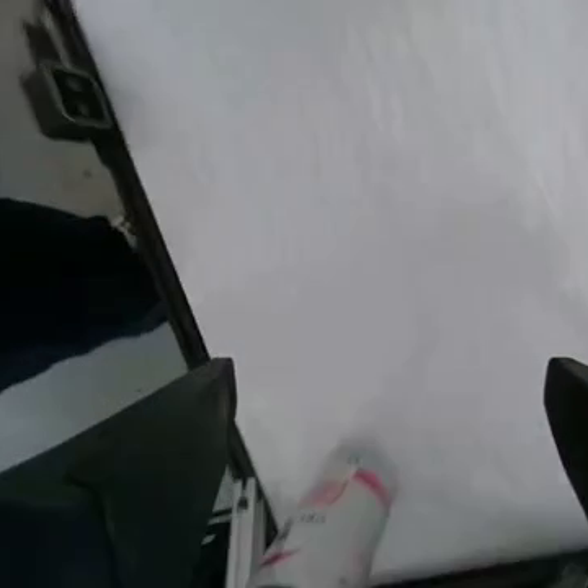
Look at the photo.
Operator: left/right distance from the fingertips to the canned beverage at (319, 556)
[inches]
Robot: 1 in to the left
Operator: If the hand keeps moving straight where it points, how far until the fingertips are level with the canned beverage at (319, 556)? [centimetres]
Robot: roughly 12 cm
